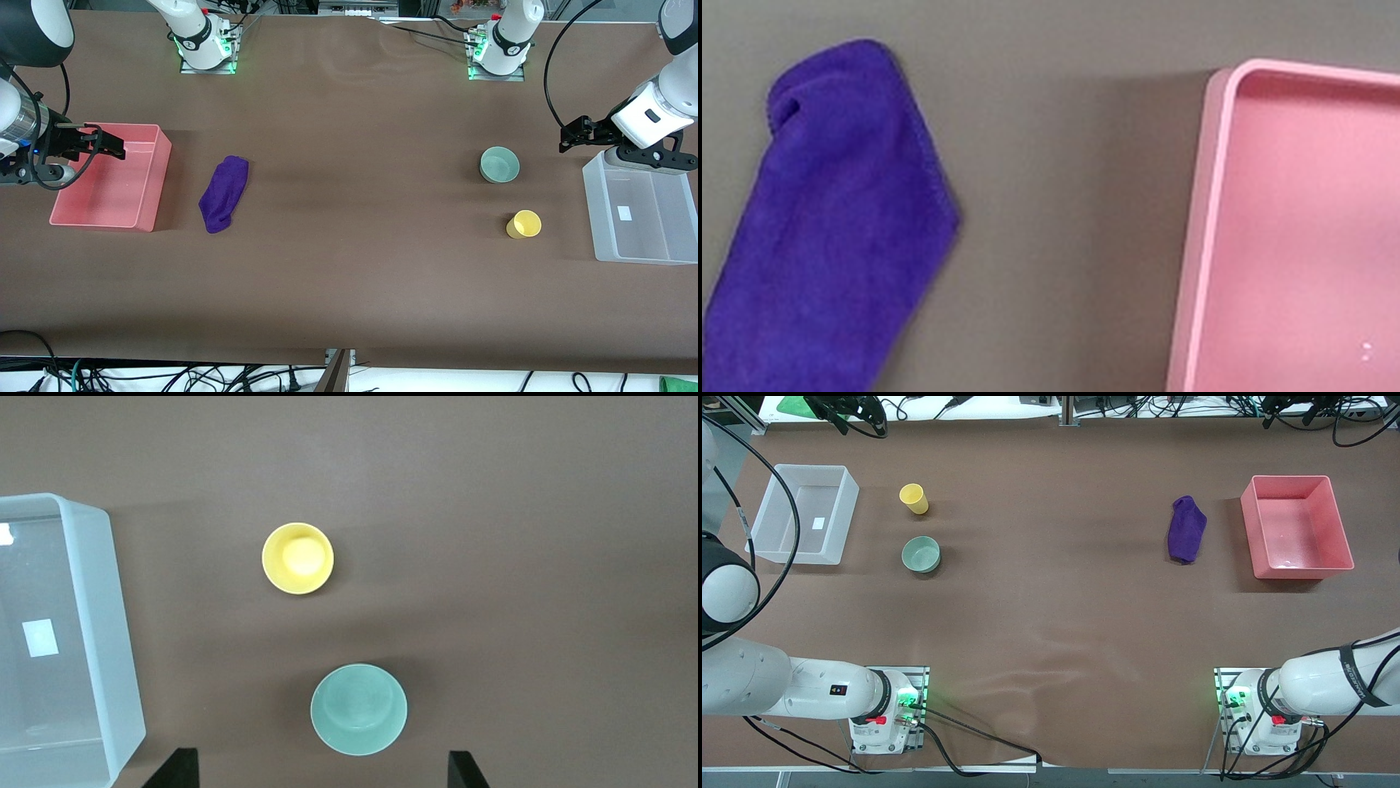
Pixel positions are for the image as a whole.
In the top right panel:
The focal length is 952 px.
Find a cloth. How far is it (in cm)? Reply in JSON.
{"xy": [825, 263], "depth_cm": 51.1}
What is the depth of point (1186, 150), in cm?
51.7
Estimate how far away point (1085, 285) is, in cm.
53.6
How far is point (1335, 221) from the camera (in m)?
0.524
